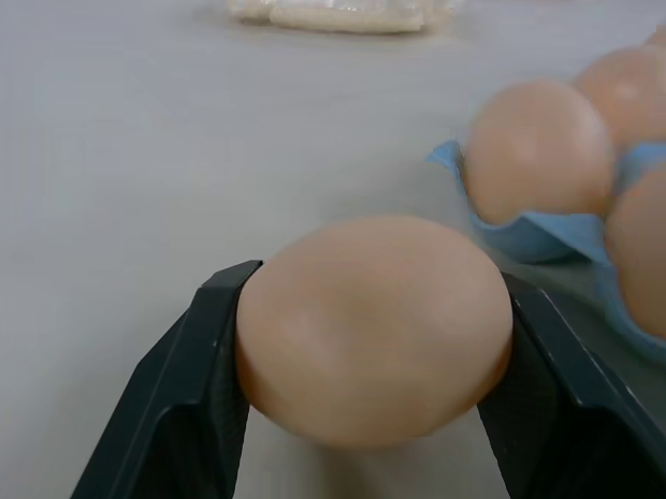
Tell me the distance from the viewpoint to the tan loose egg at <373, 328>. around 2.5 inches
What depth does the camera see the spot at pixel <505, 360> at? around 2.7 inches
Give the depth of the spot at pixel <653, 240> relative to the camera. around 3.1 inches
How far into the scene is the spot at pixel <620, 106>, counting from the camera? around 5.0 inches
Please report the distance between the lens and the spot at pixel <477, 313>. around 2.6 inches
